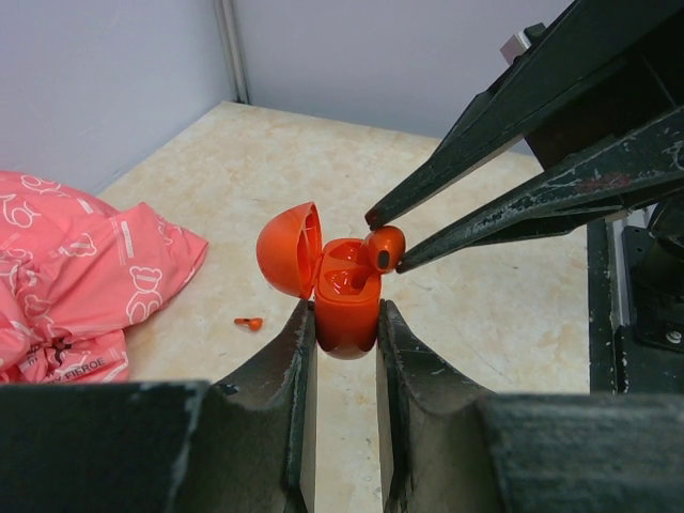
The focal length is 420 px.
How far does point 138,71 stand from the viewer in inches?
26.26

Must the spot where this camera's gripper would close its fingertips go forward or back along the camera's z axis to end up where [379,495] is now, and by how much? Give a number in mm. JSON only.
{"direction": "forward", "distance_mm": 193}

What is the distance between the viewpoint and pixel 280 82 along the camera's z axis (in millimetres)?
865

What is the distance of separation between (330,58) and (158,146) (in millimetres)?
358

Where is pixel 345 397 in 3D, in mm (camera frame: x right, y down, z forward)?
(-2, 136, 404)

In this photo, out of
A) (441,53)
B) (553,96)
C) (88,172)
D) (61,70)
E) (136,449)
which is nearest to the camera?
(136,449)

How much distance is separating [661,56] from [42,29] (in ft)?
2.180

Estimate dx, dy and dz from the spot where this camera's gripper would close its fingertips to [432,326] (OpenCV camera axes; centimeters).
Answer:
(9.3, 5.7, 31.2)

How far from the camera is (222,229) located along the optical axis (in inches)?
22.87

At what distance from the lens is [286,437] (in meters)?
0.075

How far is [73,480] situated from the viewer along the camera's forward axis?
30 mm

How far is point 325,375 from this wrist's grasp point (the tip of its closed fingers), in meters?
0.290

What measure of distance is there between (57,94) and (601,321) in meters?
0.748

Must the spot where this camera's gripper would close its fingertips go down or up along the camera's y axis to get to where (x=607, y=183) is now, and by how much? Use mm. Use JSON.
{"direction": "up", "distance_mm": 38}

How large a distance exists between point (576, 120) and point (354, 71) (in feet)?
2.350

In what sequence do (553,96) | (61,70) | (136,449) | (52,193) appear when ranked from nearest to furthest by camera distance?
(136,449)
(553,96)
(52,193)
(61,70)

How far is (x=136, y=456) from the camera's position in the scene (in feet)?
0.104

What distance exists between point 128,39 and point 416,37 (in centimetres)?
46.0

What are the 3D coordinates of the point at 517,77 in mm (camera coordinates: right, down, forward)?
(45, -47, 108)

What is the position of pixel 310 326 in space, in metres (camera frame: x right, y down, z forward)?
(-0.011, 0.020, 0.120)

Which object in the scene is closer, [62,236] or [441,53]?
[62,236]

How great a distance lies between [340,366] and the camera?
428mm

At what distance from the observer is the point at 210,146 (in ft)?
2.427

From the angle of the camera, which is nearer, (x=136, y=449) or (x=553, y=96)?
(x=136, y=449)

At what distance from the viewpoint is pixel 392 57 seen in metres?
0.741

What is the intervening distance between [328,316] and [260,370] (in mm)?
36

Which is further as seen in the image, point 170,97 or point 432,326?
point 170,97
